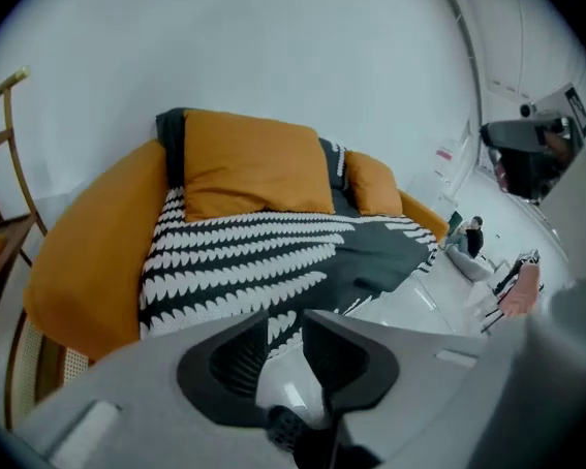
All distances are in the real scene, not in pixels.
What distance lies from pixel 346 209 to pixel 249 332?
796 millimetres

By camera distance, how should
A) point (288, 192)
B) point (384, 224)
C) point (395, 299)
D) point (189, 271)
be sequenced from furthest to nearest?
1. point (395, 299)
2. point (384, 224)
3. point (288, 192)
4. point (189, 271)

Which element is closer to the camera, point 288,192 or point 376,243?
point 288,192

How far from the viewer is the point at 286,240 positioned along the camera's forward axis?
0.415 meters

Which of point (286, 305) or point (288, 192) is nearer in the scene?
point (286, 305)

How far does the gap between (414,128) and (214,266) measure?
5.917ft

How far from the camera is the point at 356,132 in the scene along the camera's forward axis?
85.7cm

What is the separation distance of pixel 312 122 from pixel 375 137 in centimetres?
55.7

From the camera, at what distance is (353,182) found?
2.759 ft

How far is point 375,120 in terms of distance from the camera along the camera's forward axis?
2.790 ft

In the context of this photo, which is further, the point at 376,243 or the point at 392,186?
the point at 392,186

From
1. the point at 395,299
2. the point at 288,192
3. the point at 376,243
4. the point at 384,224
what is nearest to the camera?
the point at 288,192

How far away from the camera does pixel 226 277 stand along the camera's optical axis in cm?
26.9

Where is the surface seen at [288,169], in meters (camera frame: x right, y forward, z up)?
(-0.013, 0.500, 0.216)

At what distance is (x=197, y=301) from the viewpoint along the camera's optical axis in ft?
0.704

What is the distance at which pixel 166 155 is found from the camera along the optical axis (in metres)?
0.403

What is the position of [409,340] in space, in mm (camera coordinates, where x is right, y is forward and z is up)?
(54, 54, -48)

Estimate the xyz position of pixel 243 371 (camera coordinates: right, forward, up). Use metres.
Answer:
(-0.029, 0.073, -0.082)

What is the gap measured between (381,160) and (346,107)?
1.958ft

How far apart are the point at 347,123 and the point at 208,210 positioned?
905 millimetres

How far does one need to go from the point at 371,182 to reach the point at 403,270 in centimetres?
51.0

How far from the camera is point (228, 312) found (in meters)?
0.221

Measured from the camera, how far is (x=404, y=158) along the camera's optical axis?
1259 mm
